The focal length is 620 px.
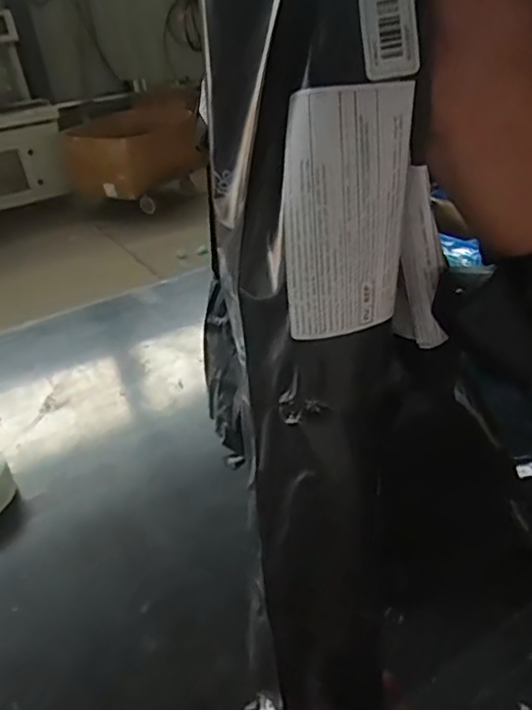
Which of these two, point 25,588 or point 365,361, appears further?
point 25,588

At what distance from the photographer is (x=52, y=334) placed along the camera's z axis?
1.342 m

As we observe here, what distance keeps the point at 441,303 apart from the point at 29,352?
1190 millimetres

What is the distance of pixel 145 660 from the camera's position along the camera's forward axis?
0.672 m

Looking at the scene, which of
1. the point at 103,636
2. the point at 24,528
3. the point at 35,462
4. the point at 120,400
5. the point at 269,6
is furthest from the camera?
the point at 120,400

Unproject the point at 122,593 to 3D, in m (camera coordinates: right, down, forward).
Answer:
(-0.166, 0.280, 0.752)

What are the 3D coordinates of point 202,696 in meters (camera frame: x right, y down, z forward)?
(-0.061, 0.338, 0.626)

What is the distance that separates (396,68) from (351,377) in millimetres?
132

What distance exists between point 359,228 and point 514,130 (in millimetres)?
75

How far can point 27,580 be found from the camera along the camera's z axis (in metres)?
0.796

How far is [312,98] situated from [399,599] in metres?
0.486

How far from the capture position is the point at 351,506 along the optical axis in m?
0.324

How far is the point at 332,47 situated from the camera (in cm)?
23.2

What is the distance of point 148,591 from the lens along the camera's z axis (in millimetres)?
743

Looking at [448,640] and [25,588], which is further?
[25,588]

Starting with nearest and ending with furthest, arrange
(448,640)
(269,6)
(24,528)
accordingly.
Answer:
(269,6) < (448,640) < (24,528)

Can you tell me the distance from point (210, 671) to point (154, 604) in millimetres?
113

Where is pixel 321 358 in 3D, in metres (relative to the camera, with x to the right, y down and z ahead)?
(0.026, 0.001, 0.277)

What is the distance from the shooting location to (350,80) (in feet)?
0.769

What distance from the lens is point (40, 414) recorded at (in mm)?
1100

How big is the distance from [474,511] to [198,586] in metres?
0.330

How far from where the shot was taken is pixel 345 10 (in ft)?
0.745
